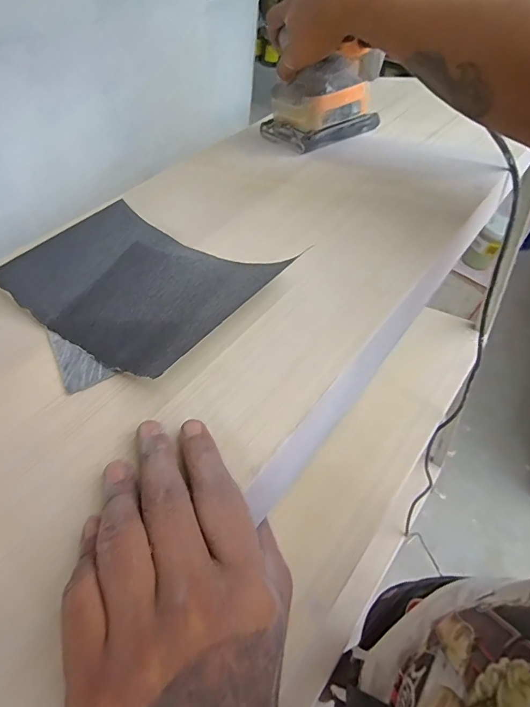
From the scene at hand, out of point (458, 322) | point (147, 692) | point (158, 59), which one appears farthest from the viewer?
point (458, 322)

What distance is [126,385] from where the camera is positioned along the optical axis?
0.878ft

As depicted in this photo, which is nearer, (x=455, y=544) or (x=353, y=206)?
(x=353, y=206)

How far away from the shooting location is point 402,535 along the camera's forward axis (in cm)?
108.9

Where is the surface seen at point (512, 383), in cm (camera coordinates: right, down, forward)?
(91.4, 10.7, 169.3)

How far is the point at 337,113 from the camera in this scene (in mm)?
504

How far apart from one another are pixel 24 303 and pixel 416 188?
375mm

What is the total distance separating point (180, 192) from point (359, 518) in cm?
51.9

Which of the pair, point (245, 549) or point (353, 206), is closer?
point (245, 549)

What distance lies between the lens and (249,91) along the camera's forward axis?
0.741m

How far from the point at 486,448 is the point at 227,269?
1537 mm

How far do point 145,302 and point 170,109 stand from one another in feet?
1.470

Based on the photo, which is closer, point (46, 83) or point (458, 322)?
point (46, 83)

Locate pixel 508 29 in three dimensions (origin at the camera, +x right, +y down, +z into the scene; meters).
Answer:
(0.161, -0.216, 0.288)

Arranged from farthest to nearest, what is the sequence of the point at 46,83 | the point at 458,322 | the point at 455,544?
the point at 455,544 → the point at 458,322 → the point at 46,83

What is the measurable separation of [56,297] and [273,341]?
0.583 feet

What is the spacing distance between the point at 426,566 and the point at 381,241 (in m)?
1.196

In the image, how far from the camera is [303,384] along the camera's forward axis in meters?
0.257

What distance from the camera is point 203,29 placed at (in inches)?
23.51

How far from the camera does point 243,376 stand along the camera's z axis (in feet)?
0.867

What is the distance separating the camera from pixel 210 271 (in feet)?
1.152

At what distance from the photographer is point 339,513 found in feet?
2.155

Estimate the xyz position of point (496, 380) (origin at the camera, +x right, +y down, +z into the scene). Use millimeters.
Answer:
(855, 93, 1688)
